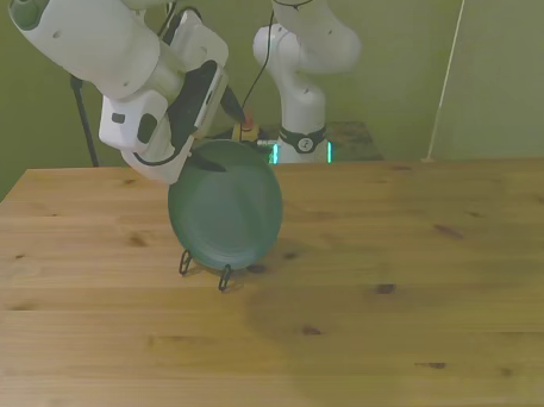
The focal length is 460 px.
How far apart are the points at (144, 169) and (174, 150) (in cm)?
5.0
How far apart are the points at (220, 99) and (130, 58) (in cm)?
18.9
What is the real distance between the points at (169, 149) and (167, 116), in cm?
4.0
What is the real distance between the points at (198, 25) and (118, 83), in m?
0.14
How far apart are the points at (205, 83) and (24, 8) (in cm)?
23.4
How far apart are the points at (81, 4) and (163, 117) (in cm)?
15.8
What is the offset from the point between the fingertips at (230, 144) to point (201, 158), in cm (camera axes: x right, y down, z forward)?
-3.8, 2.6, -5.7
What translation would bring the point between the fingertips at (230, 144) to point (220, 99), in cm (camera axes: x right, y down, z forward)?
-1.2, -5.5, -5.4
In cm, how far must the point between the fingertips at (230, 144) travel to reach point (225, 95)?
8.0
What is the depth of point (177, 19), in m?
0.54
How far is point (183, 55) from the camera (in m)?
0.54
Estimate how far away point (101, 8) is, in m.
0.42
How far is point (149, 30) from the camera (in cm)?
48.8
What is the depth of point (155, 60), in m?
0.48
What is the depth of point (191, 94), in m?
0.57
